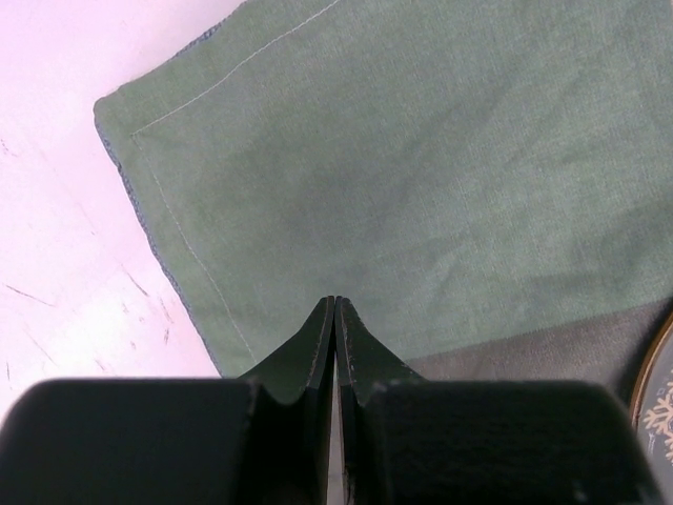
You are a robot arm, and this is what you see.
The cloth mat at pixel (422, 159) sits 0.15 m from the camera.
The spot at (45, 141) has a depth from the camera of 0.22 m.
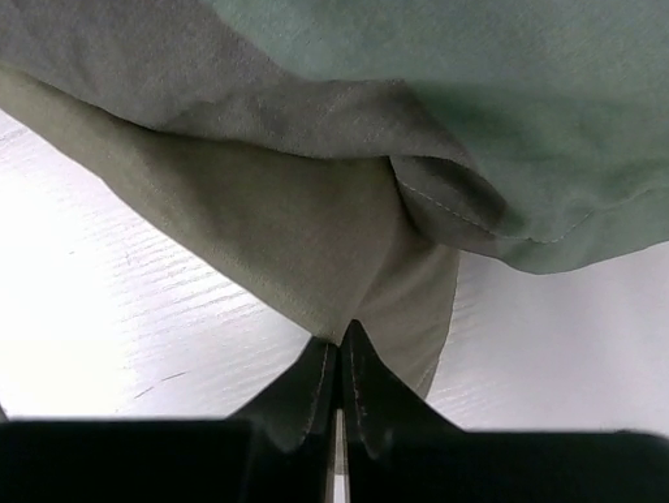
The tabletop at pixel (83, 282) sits 0.23 m from the camera.
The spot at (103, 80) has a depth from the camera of 0.11 m.
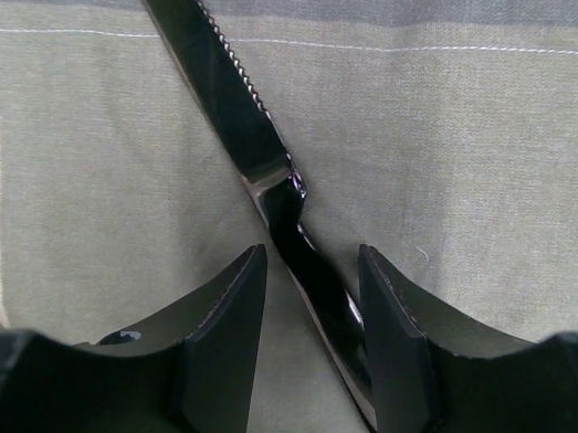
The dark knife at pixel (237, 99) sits 0.14 m from the camera.
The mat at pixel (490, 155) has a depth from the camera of 0.13 m.
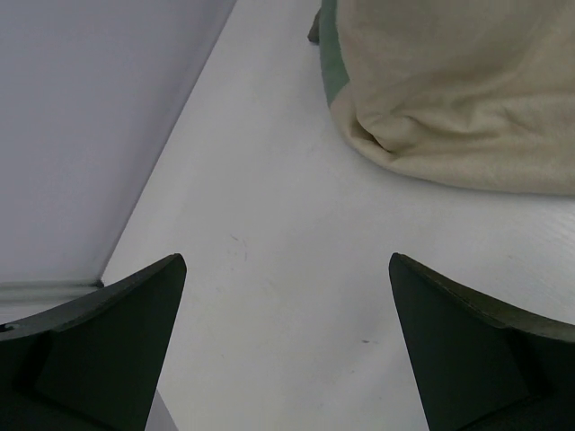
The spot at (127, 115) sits 0.53 m from the camera.
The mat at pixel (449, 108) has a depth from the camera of 0.29 m.
